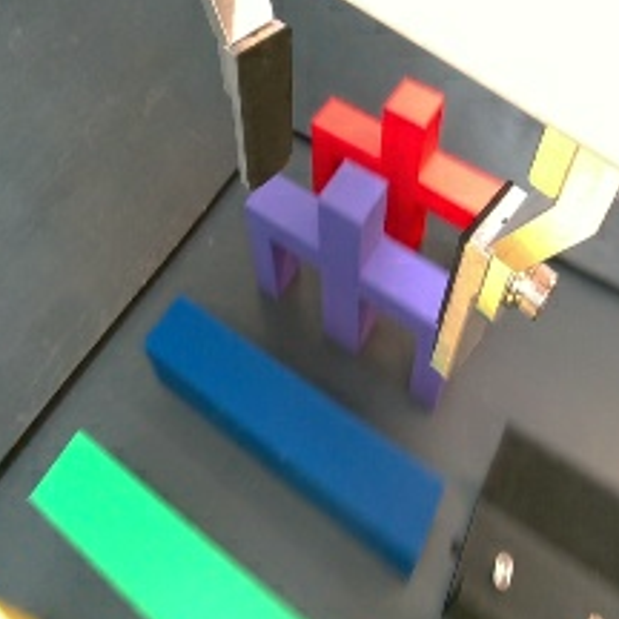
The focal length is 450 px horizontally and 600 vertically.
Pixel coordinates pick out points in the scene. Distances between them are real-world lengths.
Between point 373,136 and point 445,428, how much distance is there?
6.61 inches

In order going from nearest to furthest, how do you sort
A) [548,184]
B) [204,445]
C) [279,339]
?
[548,184]
[204,445]
[279,339]

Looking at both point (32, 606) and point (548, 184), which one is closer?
point (548, 184)

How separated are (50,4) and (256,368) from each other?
0.816 feet

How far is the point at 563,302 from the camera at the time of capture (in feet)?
1.117

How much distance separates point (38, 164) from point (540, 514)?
36.9cm

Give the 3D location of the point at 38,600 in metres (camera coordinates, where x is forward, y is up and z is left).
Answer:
(0.259, -0.128, 0.159)

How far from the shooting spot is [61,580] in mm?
264

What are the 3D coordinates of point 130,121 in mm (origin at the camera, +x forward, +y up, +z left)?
(362, 111, 141)

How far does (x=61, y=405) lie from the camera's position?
0.321 metres

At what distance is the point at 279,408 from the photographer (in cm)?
26.9

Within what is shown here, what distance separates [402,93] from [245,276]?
0.522 ft

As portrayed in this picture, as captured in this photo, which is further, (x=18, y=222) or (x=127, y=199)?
(x=127, y=199)

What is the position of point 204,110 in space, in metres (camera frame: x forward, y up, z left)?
(0.404, 0.132, 0.092)

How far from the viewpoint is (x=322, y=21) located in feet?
1.370

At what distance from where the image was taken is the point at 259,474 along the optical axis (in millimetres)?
289

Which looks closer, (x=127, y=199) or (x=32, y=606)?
(x=32, y=606)

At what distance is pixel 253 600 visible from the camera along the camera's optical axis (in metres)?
0.220

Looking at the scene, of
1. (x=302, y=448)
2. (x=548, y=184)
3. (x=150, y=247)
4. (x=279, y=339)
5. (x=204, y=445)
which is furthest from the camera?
(x=150, y=247)

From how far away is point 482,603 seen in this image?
0.204 meters

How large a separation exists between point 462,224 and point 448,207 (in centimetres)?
1.3

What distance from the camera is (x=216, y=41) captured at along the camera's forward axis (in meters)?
0.416

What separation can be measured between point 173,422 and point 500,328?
0.243 m
